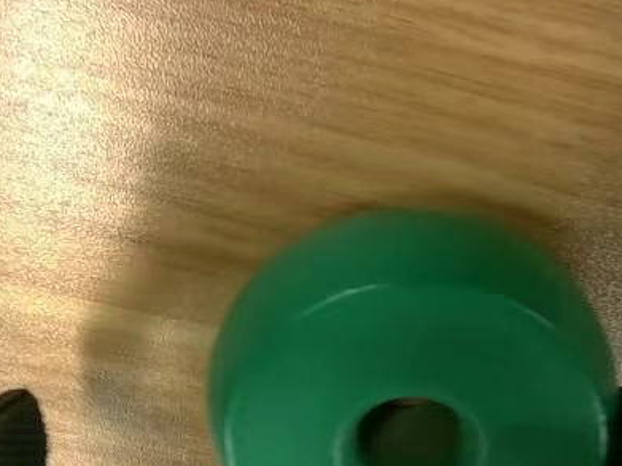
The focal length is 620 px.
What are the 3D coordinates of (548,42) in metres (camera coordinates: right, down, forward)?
(0.032, -0.026, 0.081)

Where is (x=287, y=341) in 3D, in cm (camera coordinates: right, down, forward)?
(-0.3, 1.3, 7.8)

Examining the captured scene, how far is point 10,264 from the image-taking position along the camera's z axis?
0.100m

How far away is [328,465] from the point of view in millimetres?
84

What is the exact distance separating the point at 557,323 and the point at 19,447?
76mm

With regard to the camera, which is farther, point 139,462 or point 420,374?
point 139,462

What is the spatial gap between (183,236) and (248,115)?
2.2 centimetres

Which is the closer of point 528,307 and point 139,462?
point 528,307

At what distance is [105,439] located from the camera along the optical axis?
0.113 meters

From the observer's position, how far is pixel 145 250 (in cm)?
9.7

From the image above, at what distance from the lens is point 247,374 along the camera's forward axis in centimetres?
8.0

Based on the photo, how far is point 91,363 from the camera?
106mm

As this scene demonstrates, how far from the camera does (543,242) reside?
0.092m

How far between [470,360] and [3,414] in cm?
6.3

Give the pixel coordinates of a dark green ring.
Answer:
(406, 401)

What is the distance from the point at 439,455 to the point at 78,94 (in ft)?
0.236

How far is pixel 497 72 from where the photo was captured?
83 mm
